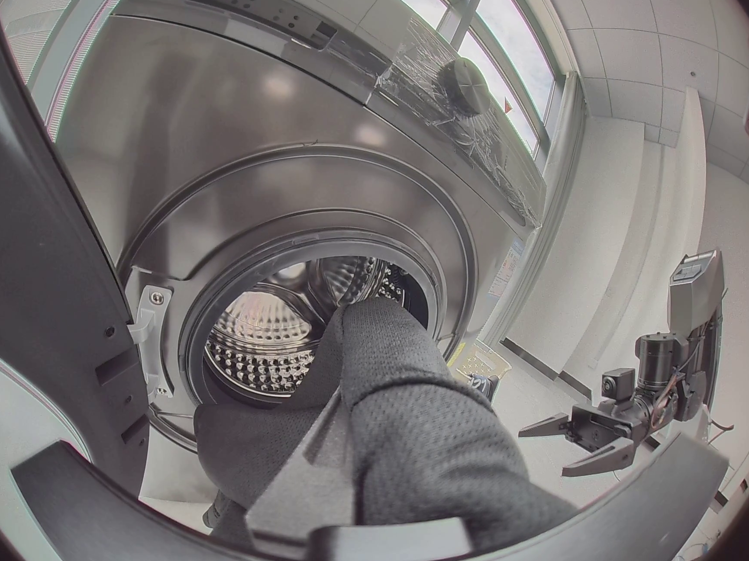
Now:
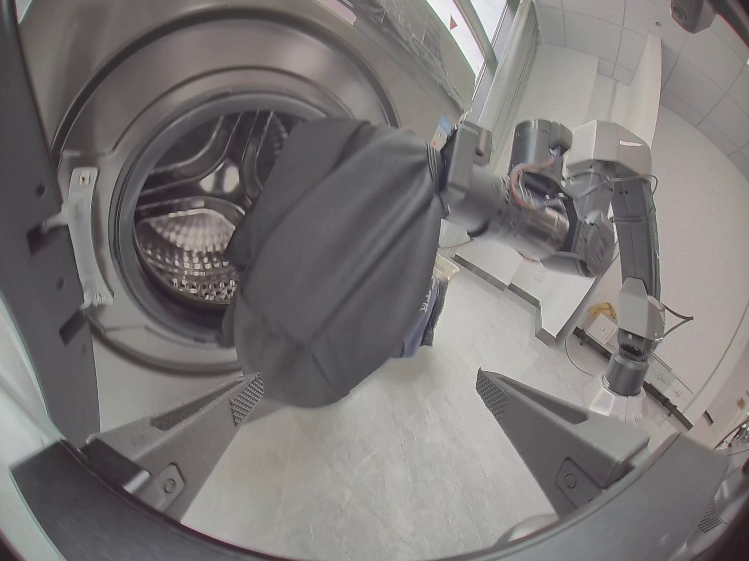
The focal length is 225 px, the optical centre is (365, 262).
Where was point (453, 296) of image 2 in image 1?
[502, 390]
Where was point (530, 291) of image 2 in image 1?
[582, 380]
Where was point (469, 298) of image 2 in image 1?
[518, 390]
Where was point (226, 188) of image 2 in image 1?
[289, 275]
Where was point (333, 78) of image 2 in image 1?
[416, 216]
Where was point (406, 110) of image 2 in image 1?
[481, 238]
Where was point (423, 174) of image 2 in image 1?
moved
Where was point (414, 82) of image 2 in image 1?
[492, 210]
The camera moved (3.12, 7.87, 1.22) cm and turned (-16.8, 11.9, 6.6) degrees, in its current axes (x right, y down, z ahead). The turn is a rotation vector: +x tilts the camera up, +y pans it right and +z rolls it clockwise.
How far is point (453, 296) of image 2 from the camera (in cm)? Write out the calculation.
In image 1: (502, 390)
Lens distortion: too large to triangulate
Estimated depth ≈ 157.4 cm
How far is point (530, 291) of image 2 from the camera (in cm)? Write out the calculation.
In image 1: (582, 380)
Lens distortion: too large to triangulate
Estimated depth ≈ 212.7 cm
